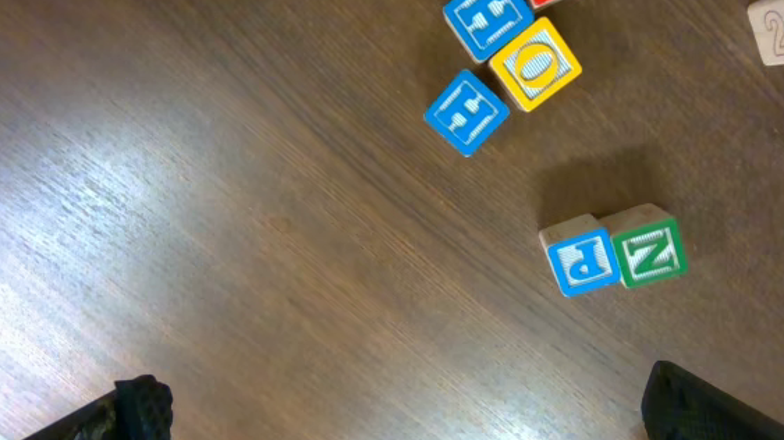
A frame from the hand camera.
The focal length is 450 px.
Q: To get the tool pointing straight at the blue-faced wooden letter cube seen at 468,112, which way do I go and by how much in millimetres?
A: 36 millimetres to the right; 32 millimetres up
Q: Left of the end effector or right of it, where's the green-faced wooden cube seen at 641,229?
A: right
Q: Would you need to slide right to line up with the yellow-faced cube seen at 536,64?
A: yes
